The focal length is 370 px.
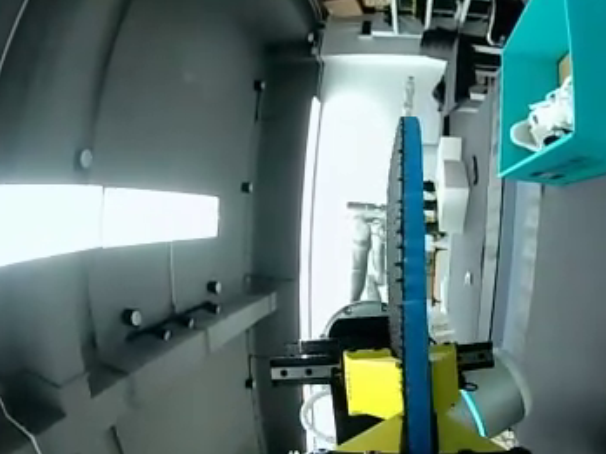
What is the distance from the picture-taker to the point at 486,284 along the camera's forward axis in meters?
1.267

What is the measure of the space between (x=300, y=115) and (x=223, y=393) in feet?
12.637

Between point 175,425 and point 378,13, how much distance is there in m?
5.694

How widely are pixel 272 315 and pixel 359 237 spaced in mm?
3717

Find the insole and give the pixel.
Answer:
(408,237)

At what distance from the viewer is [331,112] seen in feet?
16.141

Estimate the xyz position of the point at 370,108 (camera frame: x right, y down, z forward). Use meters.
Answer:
(0.818, -1.609, 4.727)

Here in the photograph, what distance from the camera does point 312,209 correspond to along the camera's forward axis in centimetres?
498.1

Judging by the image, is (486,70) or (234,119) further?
(234,119)

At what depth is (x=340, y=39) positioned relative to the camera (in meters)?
4.898

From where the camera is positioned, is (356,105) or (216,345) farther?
(356,105)

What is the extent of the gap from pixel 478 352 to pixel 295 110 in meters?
5.200

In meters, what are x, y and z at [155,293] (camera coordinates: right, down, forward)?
(-1.495, 0.576, 3.394)

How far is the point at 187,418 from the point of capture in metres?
3.585

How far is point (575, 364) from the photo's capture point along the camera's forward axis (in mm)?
466

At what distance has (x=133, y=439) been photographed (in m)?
2.736

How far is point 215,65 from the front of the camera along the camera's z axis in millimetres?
3998

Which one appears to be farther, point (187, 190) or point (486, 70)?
point (187, 190)
